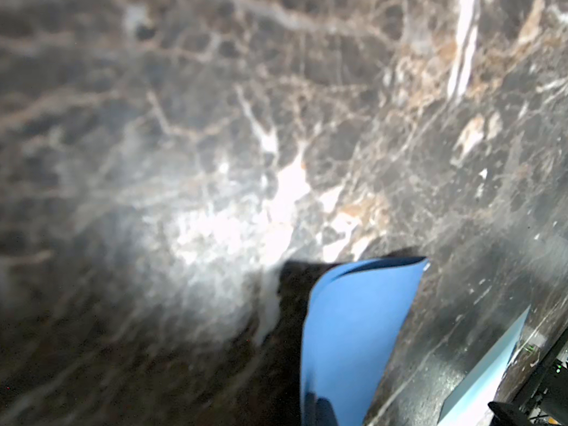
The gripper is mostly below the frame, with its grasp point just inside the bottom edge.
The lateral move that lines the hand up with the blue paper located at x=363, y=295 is 0.015 meters right.
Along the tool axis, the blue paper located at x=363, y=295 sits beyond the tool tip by 0.015 meters.
